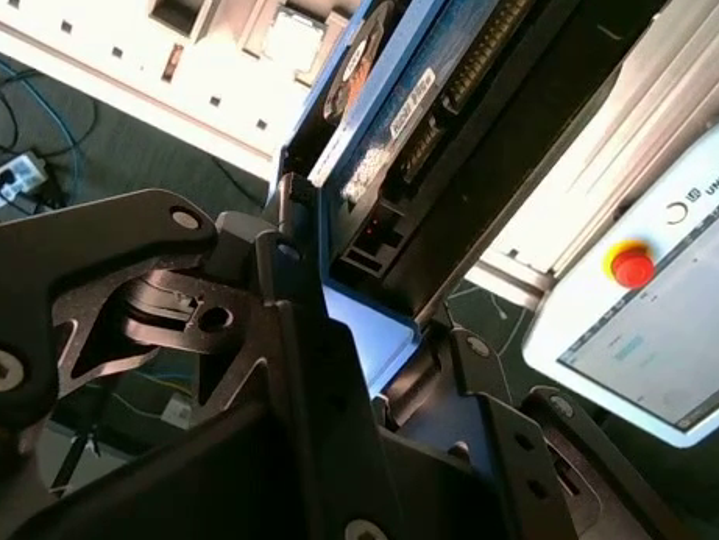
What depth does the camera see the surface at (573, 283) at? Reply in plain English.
The camera is 52.0 cm from the surface at (573, 283).
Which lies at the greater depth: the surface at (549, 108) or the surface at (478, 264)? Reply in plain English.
Looks like the surface at (478, 264).
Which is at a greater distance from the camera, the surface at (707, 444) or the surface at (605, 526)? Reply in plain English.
Farther: the surface at (707, 444)
